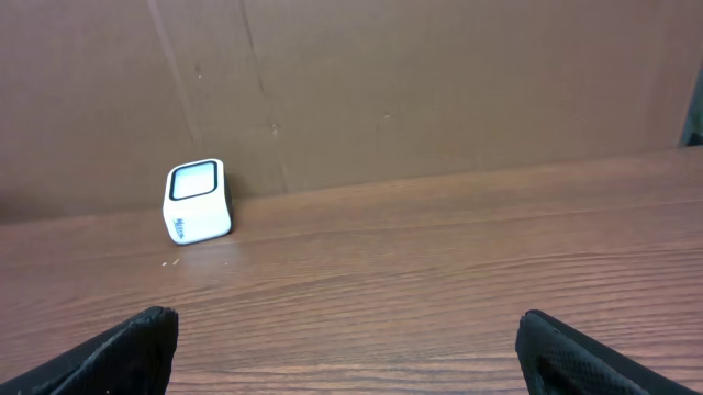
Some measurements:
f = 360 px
How far off is the scanner at (x=197, y=202) from whoever took this picture? A rough figure will do. Answer: 0.52 metres
From the camera's point of view, which is nearer: the point at (x=502, y=212) or the point at (x=38, y=138)? Answer: The point at (x=502, y=212)
How far is the brown cardboard wall at (x=441, y=89) away from the point at (x=453, y=108)? A rough figure will do. Answer: 0.04 metres
Distance from the point at (x=473, y=297) to the scanner at (x=197, y=202)? A rough figure will do. Answer: 0.39 metres
What is the distance between the camera and the brown cardboard wall at (x=441, y=89)? A rough figure will do. Answer: 0.56 metres
How far off is the point at (x=453, y=108) from whoever took this picture? A rough figure will do. Answer: 0.57 metres
What is the depth value of the point at (x=270, y=273)? A rough figure will do. Answer: 0.43 metres
